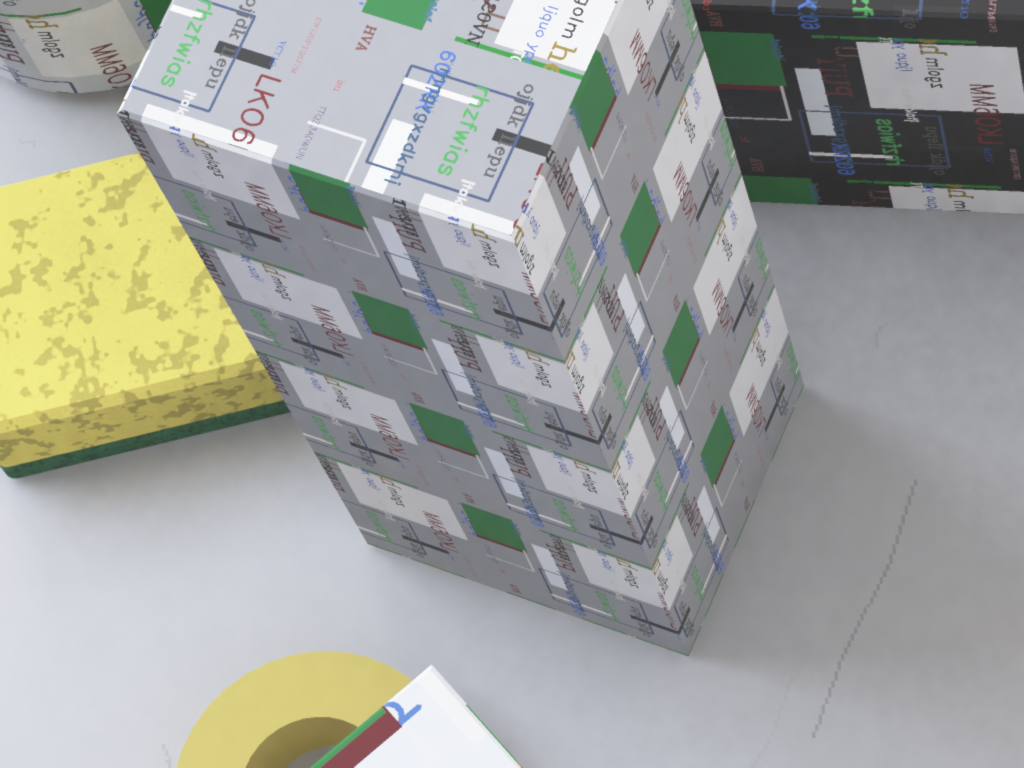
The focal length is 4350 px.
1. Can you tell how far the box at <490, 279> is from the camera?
About 74.6 cm.
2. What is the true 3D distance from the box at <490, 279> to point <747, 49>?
About 15.5 cm.
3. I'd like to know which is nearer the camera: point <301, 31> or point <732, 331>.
Point <301, 31>.
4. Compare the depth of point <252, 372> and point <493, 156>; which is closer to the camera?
Point <493, 156>.
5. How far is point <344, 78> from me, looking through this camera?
About 74.1 cm.
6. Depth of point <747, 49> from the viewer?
About 88.4 cm.
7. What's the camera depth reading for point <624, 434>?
About 81.9 cm.
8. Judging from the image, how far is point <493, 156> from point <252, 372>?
About 21.0 cm.
